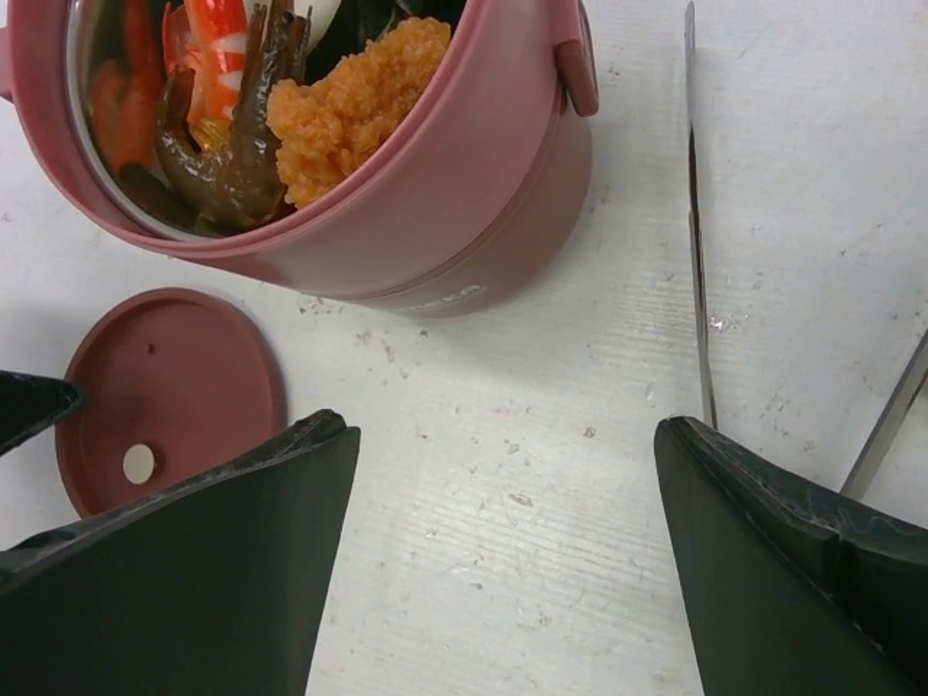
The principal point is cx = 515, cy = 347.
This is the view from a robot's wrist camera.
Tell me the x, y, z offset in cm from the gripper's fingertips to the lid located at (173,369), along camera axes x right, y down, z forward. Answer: (-18.9, -0.6, 20.1)
